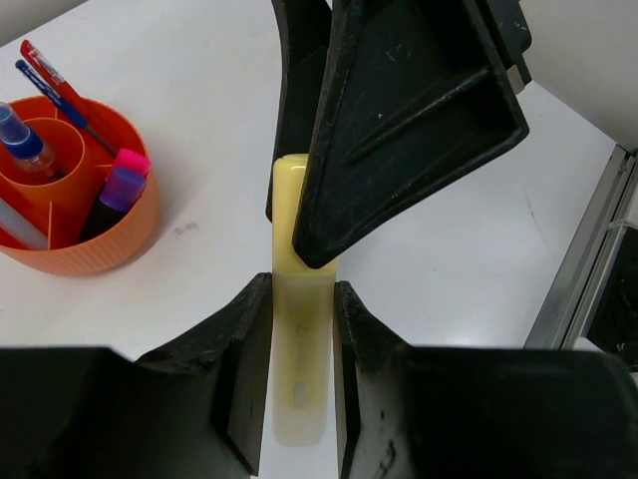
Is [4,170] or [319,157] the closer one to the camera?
[319,157]

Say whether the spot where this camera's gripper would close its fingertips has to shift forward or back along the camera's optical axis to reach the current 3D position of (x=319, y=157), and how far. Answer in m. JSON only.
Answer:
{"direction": "back", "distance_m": 0.032}

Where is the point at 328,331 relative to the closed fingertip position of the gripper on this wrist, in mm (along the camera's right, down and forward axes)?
(10, 18, 3)

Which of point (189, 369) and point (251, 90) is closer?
point (189, 369)

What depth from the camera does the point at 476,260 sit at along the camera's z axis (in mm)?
487

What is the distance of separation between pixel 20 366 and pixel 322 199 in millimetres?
95

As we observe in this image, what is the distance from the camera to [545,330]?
476 mm

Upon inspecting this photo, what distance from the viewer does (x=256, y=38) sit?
1.768 ft

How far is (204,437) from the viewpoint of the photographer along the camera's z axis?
0.064 meters

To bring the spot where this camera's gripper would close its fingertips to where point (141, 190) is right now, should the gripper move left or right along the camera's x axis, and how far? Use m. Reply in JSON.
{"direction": "left", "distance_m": 0.140}

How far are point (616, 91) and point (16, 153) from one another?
0.796 m

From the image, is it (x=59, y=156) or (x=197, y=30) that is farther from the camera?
(x=197, y=30)

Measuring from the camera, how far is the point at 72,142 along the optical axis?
0.319m

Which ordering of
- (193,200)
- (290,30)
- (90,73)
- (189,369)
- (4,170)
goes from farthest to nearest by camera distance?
1. (90,73)
2. (193,200)
3. (4,170)
4. (290,30)
5. (189,369)

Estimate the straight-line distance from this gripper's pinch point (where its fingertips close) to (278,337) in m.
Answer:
0.022

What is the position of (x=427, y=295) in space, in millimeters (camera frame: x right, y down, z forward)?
(126, 61, 455)

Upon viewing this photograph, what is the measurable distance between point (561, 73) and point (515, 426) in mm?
790

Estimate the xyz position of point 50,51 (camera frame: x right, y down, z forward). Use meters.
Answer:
(-0.321, -0.229, 0.462)

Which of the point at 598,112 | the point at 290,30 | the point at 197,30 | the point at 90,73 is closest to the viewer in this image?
the point at 290,30

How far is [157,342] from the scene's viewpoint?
376 mm

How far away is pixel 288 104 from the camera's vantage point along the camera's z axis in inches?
6.49

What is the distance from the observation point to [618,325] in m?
0.486

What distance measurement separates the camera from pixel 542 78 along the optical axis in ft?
2.108

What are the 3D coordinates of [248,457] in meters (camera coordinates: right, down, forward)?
(-0.017, 0.053, 0.096)

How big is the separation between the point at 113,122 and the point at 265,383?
32.8cm

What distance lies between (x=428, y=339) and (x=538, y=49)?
1.756ft

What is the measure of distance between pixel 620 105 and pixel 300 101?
0.702 metres
